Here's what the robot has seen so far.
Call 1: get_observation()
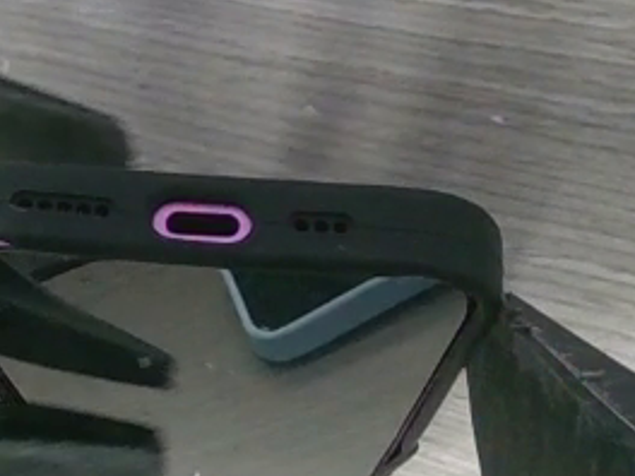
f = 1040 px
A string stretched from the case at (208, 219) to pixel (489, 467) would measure 49 millimetres.
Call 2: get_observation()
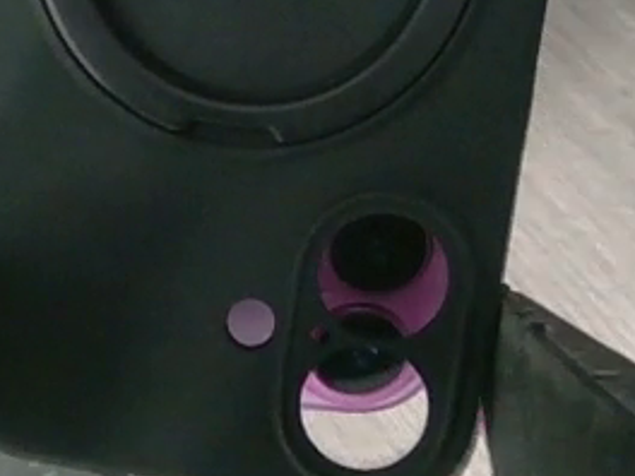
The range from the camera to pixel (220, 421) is 140 millimetres.
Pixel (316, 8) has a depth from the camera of 127 millimetres.
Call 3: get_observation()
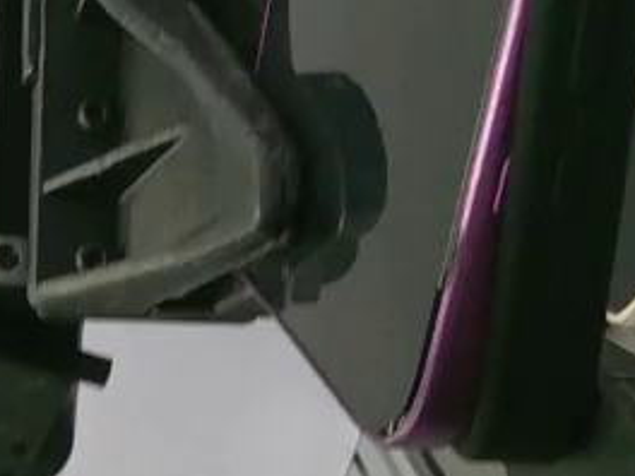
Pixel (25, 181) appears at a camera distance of 219 millimetres.
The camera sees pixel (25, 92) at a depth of 219 millimetres.
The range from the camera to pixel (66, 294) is 183 millimetres.
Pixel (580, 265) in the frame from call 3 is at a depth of 104 millimetres.
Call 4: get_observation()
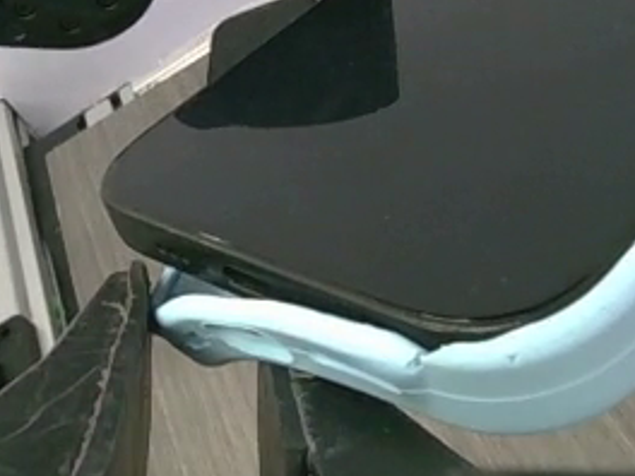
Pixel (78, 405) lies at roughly 95 millimetres from the camera.
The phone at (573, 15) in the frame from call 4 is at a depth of 139 millimetres.
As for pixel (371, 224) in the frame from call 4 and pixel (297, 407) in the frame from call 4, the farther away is pixel (371, 224) in the frame from call 4.
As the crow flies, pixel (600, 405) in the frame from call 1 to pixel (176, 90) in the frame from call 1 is 186 millimetres.
